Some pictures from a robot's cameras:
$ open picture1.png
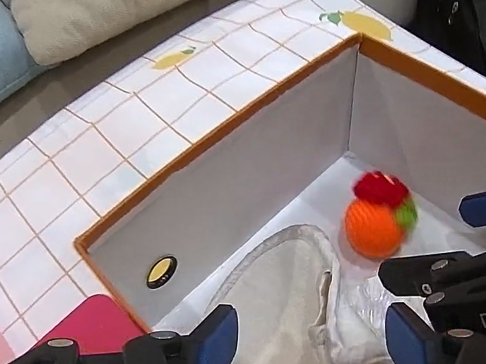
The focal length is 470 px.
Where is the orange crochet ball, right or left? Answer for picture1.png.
right

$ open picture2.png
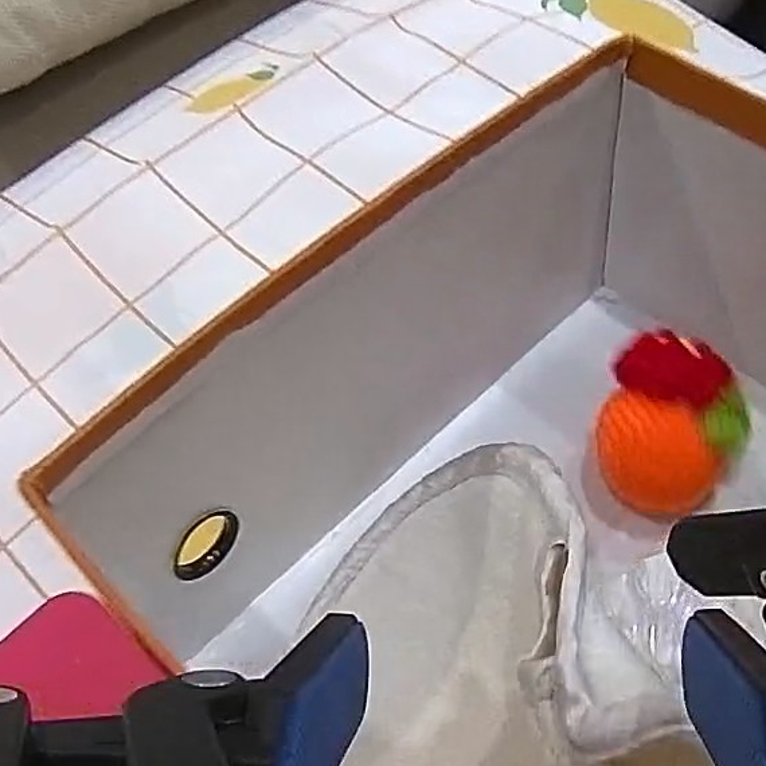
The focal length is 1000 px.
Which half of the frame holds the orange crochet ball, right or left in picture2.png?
right

